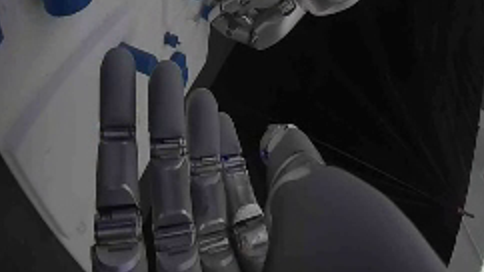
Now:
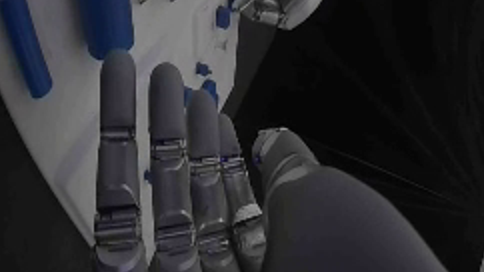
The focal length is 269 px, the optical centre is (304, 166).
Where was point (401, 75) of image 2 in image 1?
[377, 64]
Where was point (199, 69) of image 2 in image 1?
[167, 39]
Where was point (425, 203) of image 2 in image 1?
[396, 193]
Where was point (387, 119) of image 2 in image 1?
[361, 107]
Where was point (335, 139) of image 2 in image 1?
[308, 123]
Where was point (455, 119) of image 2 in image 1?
[429, 112]
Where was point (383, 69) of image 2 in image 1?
[360, 56]
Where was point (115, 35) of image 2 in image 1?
out of view
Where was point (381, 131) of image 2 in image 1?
[355, 118]
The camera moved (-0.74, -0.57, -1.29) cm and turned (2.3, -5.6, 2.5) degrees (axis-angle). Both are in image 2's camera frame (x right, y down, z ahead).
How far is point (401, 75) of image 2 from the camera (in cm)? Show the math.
Match in image 1: (377, 64)
Lens distortion: too large to triangulate
Depth by eye: about 94.2 cm
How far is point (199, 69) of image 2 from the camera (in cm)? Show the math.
Match in image 1: (167, 39)
Lens distortion: too large to triangulate
Depth by eye: about 34.3 cm
